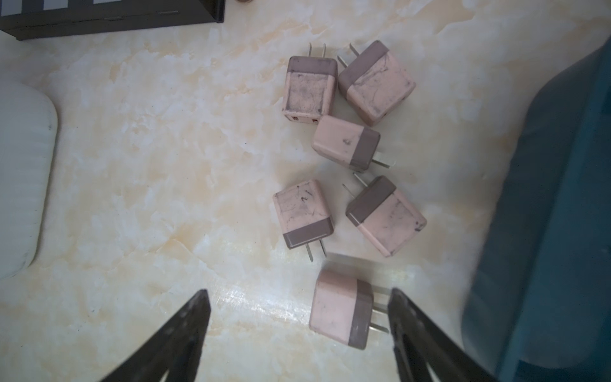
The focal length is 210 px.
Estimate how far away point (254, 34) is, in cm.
21.8
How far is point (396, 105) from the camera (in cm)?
16.9
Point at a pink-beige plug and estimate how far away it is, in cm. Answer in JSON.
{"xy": [376, 84], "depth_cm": 16.2}
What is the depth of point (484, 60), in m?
0.171
